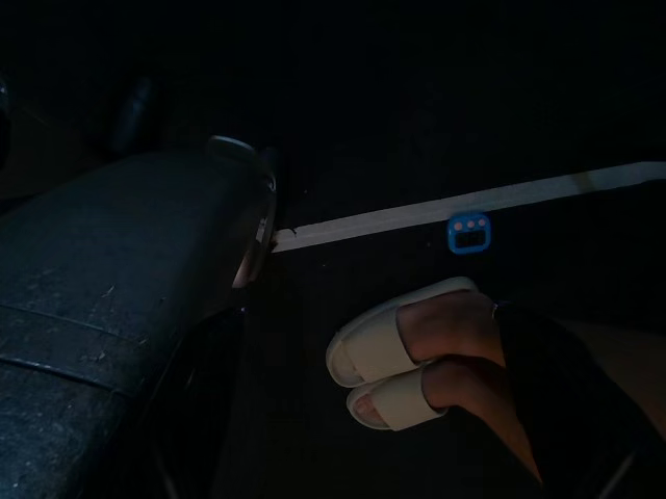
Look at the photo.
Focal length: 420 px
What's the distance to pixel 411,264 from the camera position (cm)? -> 58 centimetres
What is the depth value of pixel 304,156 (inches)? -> 22 inches
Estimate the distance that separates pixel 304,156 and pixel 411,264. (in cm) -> 21 centimetres
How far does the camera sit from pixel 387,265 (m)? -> 0.58 metres
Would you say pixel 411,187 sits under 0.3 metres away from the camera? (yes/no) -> No
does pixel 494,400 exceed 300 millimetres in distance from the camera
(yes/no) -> Yes
